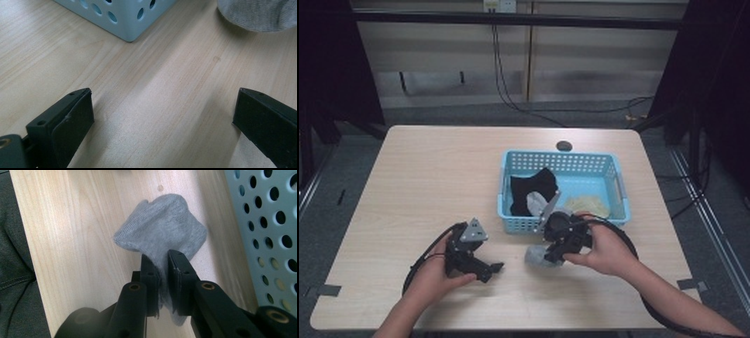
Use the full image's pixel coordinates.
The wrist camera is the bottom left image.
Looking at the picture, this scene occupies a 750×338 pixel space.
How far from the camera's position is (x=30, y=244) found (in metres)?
0.161

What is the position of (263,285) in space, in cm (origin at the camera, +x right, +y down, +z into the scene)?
(9.5, 2.7, 12.5)

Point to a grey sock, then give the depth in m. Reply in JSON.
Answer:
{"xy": [165, 229], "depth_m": 0.111}

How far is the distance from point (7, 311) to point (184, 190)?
0.331 m

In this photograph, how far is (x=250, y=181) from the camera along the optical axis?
11.1 centimetres

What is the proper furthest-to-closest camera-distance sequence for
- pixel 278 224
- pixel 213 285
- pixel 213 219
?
pixel 213 219
pixel 278 224
pixel 213 285

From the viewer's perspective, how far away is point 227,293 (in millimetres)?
146

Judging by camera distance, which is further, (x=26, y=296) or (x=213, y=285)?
(x=26, y=296)

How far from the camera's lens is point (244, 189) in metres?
0.121

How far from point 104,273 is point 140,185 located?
9.7 cm

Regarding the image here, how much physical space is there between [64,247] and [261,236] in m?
0.178

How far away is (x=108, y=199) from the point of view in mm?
155

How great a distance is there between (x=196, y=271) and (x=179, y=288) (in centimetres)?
7.8

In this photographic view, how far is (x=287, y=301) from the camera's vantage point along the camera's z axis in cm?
10.3

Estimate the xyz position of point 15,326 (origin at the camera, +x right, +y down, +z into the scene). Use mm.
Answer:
(-220, 121, 251)

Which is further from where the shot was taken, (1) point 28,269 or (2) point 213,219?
(1) point 28,269

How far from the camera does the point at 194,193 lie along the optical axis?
149 mm

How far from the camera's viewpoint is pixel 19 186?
0.162 meters
